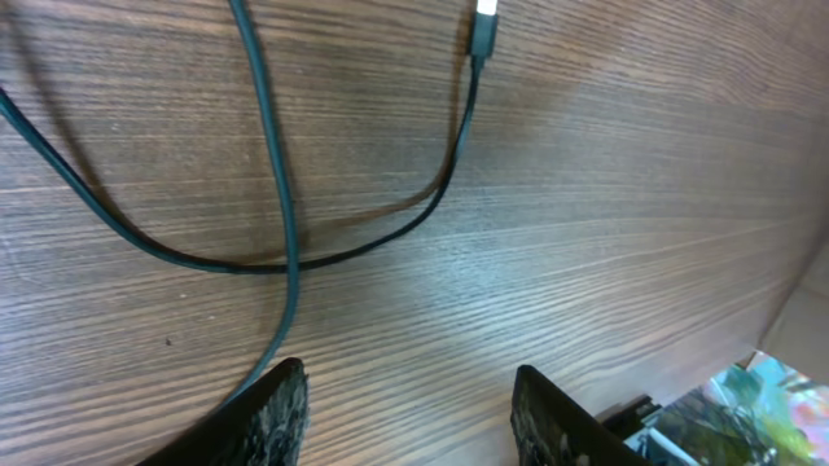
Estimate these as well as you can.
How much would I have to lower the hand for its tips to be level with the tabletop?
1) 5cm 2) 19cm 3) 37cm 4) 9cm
4
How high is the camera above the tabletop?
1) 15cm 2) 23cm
1
